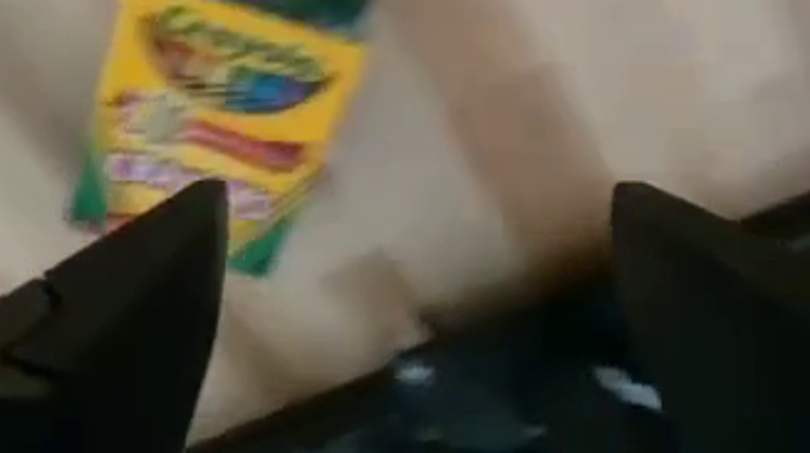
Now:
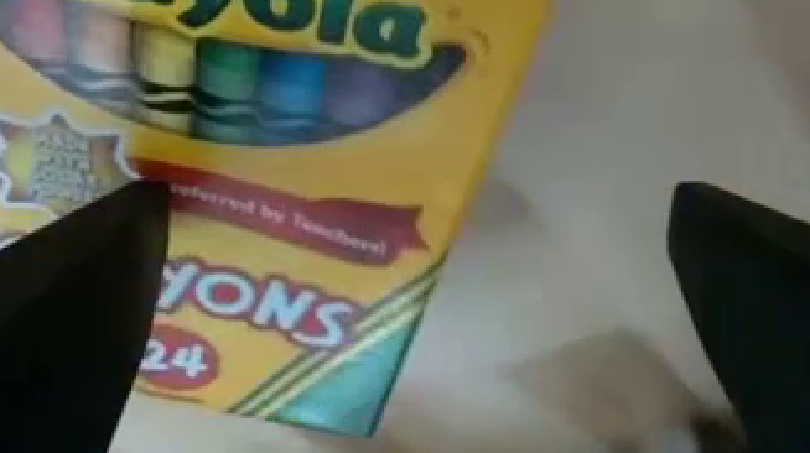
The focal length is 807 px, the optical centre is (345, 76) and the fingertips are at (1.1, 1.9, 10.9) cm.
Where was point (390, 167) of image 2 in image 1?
[295, 126]
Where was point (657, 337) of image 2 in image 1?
[399, 258]
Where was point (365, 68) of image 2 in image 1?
[294, 81]
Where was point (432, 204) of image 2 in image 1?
[309, 143]
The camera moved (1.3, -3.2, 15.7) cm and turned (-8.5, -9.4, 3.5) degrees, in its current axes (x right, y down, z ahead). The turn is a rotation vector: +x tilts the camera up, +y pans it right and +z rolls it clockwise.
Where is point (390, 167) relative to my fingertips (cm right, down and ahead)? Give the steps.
Match in image 1: (295, 126)
Lens distortion: small
Without the rotation = (295, 126) rotated by (8.5, 9.4, -3.5) degrees = (427, 5)
Shift in y = 5 - 167 = -162 px
Pixels from centre = 5 - 76 = -71 px
Depth = (focal length * move down - pixels from centre * move ahead) / shift = (807 * (-3.2) - (-71) * 15.7) / (-162) = (-2582.4 - (-1114.7)) / (-162) = -1467.7 / (-162) = 9.1 cm
Right of the camera = (x - centre x) * depth / focal length = (390 - 345) * 9.1 / 807 = 0.5 cm
Down from the camera = (y - centre y) * depth / focal length = (167 - 76) * 9.1 / 807 = 1.0 cm
Offset = (right, down, depth) - fingertips = (0.5, 1.0, 9.1) - (1.1, 1.9, 10.9) = (-0.6, -0.9, -1.8) cm
Between the fingers? maybe
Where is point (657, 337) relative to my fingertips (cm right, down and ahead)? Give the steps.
Match in image 1: (399, 258)
Lens distortion: small
Without the rotation = (399, 258) rotated by (8.5, 9.4, -3.5) degrees = (540, 131)
Shift in y = 131 - 337 = -206 px
Pixels from centre = 131 - 76 = 55 px
Depth = (focal length * move down - pixels from centre * move ahead) / shift = (807 * (-3.2) - 55 * 15.7) / (-206) = (-2582.4 - 863.5) / (-206) = -3445.9 / (-206) = 16.7 cm
Right of the camera = (x - centre x) * depth / focal length = (657 - 345) * 16.7 / 807 = 6.5 cm
Down from the camera = (y - centre y) * depth / focal length = (337 - 76) * 16.7 / 807 = 5.4 cm
Offset = (right, down, depth) - fingertips = (6.5, 5.4, 16.7) - (1.1, 1.9, 10.9) = (5.4, 3.5, 5.8) cm
Between the fingers? no
